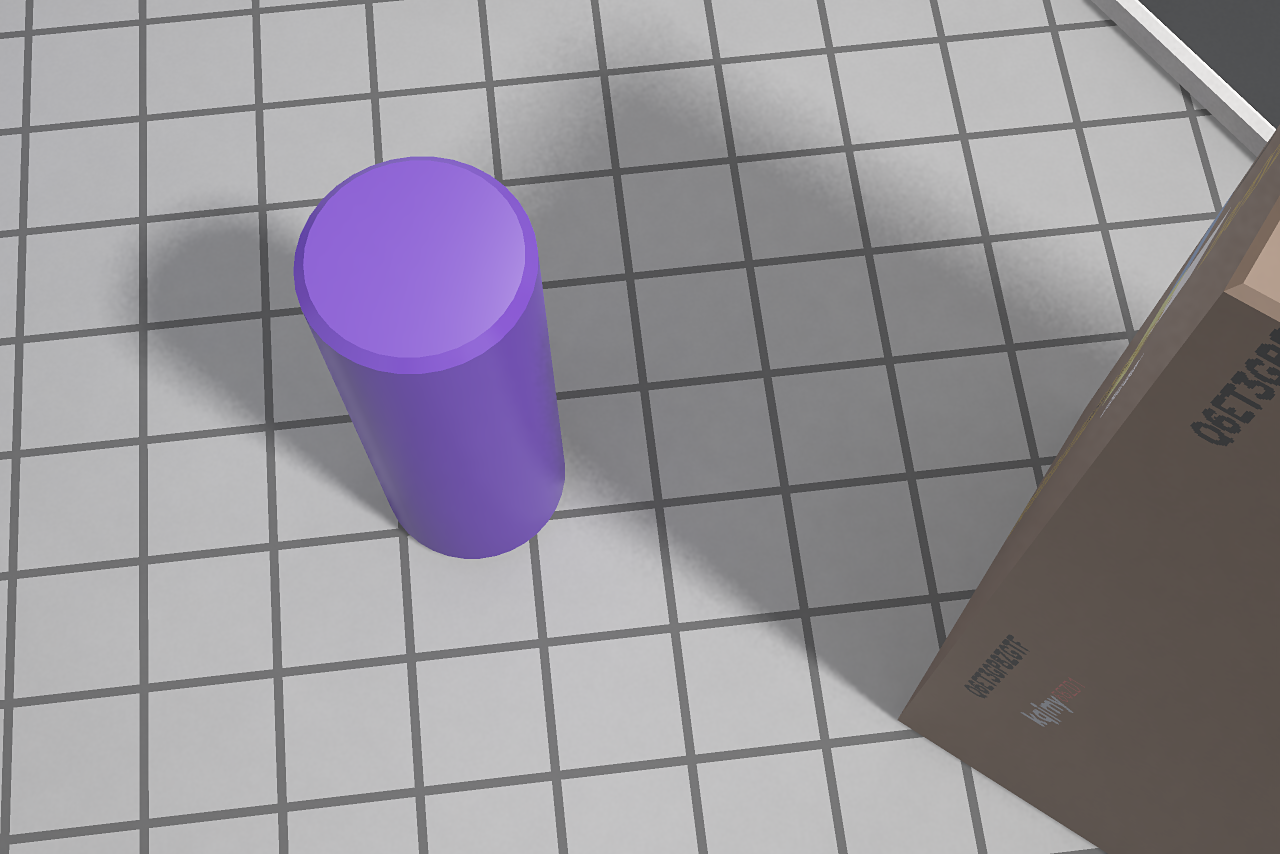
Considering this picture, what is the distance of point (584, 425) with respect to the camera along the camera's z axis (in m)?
0.267

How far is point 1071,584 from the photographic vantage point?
0.165 m

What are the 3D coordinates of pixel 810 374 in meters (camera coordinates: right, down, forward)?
(0.029, -0.009, 0.270)

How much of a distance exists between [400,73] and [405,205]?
0.107 metres

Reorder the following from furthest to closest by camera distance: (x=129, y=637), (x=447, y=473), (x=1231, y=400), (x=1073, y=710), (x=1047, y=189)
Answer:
(x=1047, y=189), (x=129, y=637), (x=447, y=473), (x=1073, y=710), (x=1231, y=400)

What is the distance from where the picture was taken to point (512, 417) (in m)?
0.211

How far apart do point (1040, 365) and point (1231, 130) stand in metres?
0.059

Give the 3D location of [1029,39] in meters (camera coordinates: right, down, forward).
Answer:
(0.072, -0.072, 0.295)

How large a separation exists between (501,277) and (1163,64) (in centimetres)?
15.7

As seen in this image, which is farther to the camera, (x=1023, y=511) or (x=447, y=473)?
(x=1023, y=511)

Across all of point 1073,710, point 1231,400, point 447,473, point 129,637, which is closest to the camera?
point 1231,400

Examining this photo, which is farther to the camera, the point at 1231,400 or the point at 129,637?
the point at 129,637

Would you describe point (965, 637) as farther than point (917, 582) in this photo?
No

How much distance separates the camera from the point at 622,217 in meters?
0.281

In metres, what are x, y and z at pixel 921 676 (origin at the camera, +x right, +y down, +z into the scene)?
(0.044, 0.039, 0.251)

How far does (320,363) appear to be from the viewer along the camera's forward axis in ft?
0.888

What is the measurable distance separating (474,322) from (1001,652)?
7.5cm

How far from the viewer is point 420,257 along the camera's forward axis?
19.1 cm

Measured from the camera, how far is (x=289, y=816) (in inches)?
9.57

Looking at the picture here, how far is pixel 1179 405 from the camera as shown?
4.90 inches

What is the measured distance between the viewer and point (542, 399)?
8.61 inches

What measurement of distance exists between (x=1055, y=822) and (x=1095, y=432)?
9.3 cm

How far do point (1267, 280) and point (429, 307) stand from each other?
4.13 inches
